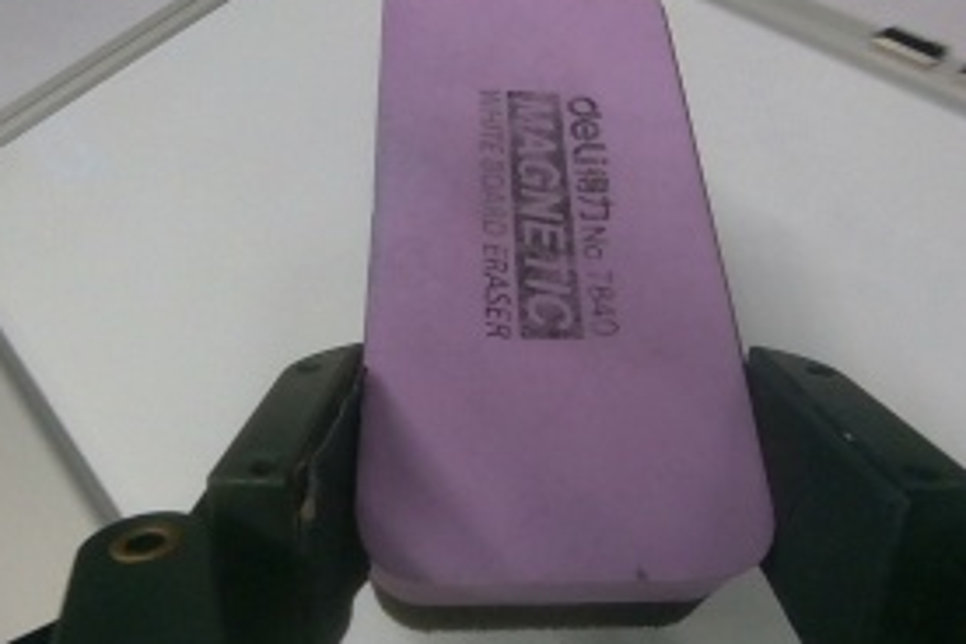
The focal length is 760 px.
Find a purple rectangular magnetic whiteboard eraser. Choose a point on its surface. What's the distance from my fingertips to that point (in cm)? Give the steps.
Where the fingertips would meet: at (538, 411), depth ≈ 11.2 cm
Purple rectangular magnetic whiteboard eraser: at (565, 488), depth ≈ 8.6 cm
Ahead = object depth − fingertip depth = 8.6 − 11.2 = -2.6 cm
Right of the fingertips ≈ 0.1 cm
Down from the fingertips ≈ 0.7 cm
Straight-line distance = √(ahead² + right² + down²) = √((-2.6)² + 0.1² + 0.7²) = 2.7 cm
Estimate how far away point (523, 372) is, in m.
0.092
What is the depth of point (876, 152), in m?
0.204
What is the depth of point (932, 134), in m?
0.203
